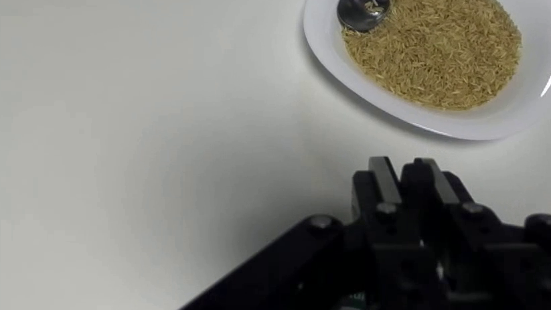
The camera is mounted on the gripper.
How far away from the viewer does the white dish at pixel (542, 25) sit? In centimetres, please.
36.7 centimetres.
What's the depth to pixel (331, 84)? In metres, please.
0.370 metres.
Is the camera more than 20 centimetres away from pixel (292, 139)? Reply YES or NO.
YES.
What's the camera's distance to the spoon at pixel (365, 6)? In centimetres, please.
38.4 centimetres.
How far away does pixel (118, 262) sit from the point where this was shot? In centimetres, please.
31.3 centimetres.
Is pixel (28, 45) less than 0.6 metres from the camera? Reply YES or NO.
YES.
